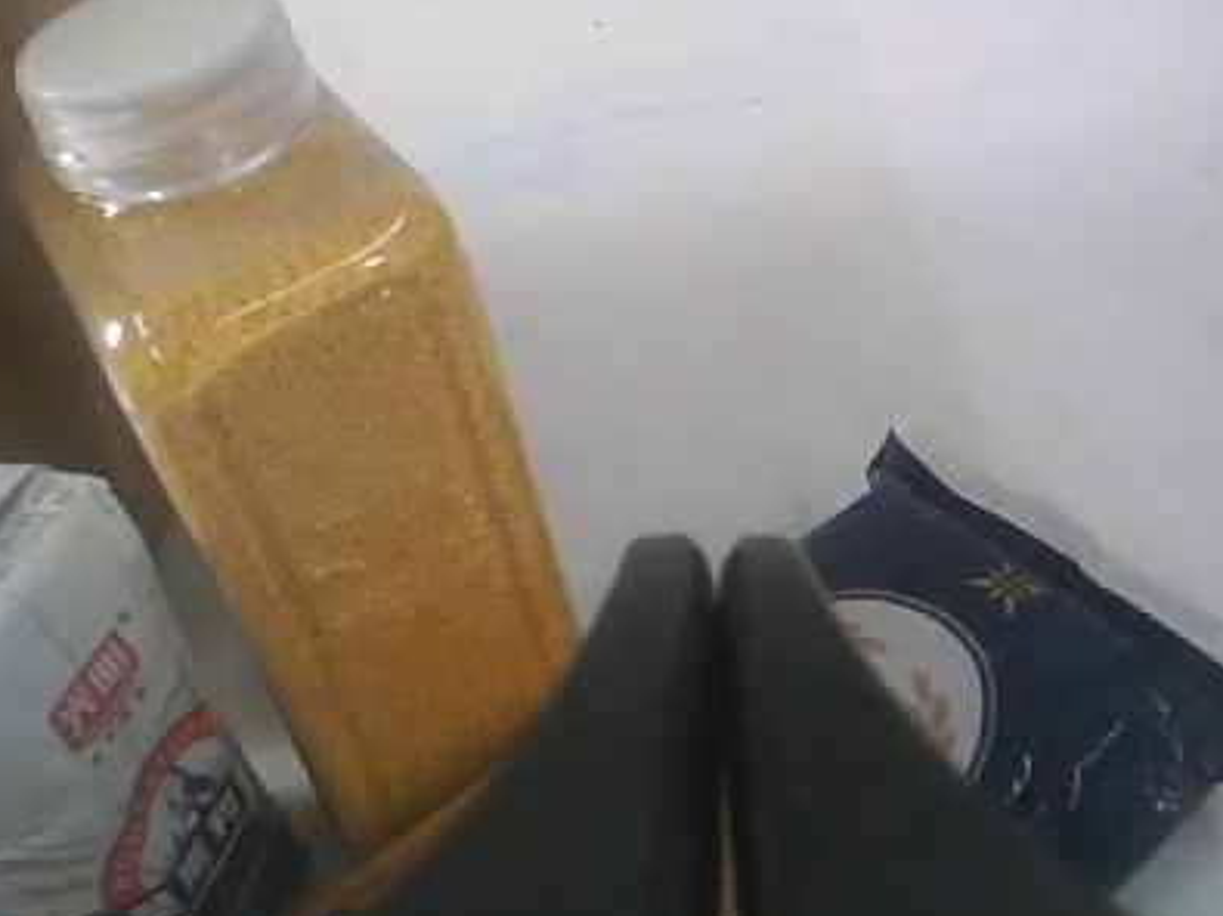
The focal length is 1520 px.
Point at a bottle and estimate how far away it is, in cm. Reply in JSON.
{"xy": [301, 375], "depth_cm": 22.3}
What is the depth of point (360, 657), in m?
0.251
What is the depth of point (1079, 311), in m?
0.376
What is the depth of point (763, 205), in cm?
43.4
